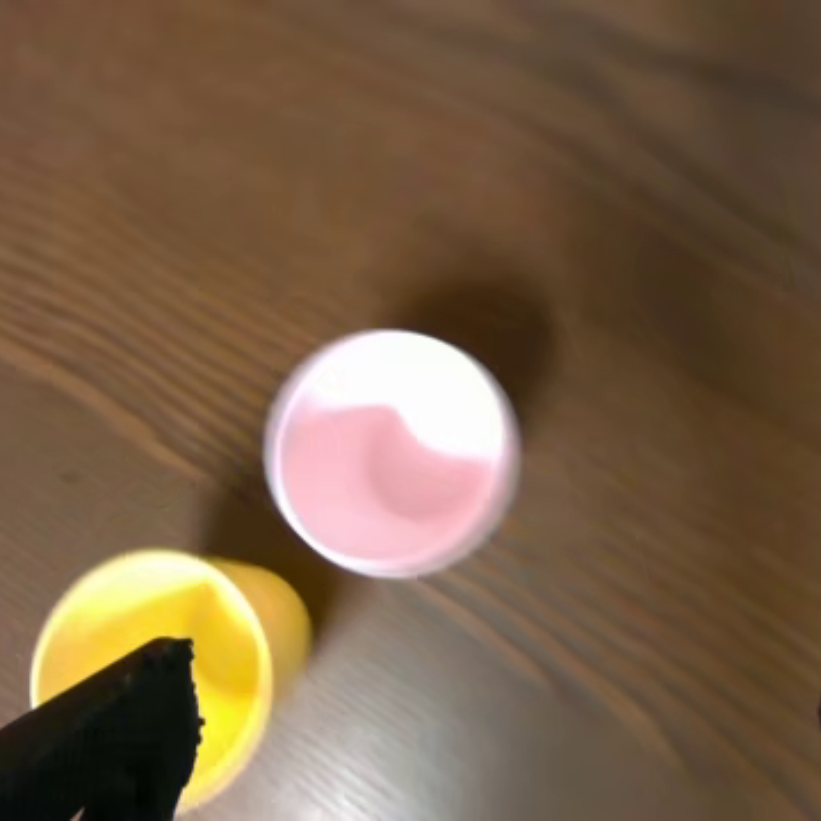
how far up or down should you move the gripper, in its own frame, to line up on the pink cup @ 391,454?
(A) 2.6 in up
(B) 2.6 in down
B
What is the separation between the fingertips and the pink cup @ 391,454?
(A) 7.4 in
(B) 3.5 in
A
